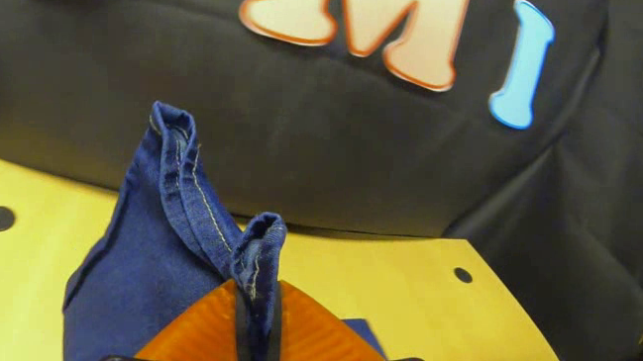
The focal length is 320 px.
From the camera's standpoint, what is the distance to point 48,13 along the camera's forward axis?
22.8 centimetres

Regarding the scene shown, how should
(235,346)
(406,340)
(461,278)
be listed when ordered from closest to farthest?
(235,346)
(406,340)
(461,278)

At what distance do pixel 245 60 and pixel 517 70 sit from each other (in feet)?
1.554

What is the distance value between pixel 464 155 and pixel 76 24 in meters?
0.653

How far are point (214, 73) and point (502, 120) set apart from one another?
508 millimetres

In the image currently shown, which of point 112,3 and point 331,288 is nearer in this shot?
point 112,3

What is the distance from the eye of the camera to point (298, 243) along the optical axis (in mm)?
501

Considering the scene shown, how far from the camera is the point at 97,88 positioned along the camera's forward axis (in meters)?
0.318

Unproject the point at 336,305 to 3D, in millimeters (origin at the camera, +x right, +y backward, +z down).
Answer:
(26, -409, 196)

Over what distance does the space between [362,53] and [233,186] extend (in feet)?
0.917

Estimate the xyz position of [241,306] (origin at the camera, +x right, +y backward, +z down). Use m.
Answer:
(-0.028, -0.110, 0.055)

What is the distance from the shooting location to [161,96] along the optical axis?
1.154 ft

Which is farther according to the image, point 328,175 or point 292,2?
point 328,175

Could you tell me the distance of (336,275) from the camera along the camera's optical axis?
46.5 cm

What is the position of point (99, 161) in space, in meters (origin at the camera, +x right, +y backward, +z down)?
(-0.316, -0.374, -0.025)

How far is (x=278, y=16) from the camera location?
32.2 cm

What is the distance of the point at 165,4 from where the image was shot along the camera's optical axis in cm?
27.9

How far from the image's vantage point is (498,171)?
61.1cm

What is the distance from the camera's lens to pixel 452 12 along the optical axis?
370mm

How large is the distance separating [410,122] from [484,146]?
7.80 inches

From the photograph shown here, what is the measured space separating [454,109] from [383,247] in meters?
0.305

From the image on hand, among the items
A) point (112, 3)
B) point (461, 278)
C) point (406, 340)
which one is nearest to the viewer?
point (112, 3)

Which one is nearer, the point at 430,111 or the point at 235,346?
the point at 235,346
